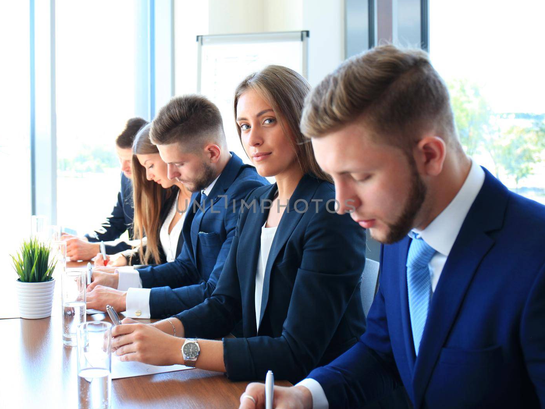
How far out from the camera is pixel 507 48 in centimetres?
308

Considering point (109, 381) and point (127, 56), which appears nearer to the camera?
point (109, 381)

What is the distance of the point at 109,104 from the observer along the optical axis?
4.93m

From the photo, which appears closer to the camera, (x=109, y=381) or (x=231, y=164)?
(x=109, y=381)

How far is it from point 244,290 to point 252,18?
11.2 feet

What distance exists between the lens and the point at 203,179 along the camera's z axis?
232 cm

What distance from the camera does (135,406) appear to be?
1.05 meters

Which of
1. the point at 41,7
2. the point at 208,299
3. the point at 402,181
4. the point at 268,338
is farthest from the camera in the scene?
the point at 41,7

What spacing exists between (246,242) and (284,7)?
2941 millimetres

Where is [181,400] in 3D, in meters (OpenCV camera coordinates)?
(-0.19, 0.40, 1.08)

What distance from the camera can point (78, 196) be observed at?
482 cm

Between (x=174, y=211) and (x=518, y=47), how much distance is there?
84.0 inches

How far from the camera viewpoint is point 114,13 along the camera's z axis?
16.0 feet

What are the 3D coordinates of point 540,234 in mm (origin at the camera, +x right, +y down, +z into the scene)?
(456, 51, 911)

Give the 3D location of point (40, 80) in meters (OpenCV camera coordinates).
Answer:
(-1.97, -1.05, 4.48)

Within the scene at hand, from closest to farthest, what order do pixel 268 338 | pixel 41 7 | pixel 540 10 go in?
1. pixel 268 338
2. pixel 540 10
3. pixel 41 7

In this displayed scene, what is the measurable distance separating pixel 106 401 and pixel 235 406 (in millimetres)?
249

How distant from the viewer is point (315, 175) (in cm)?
162

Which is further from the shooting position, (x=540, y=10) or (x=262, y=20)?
(x=262, y=20)

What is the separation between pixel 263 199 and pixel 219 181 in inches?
21.5

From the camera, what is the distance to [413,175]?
0.98 m

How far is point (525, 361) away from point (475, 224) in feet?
0.81

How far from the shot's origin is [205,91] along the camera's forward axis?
4.25m
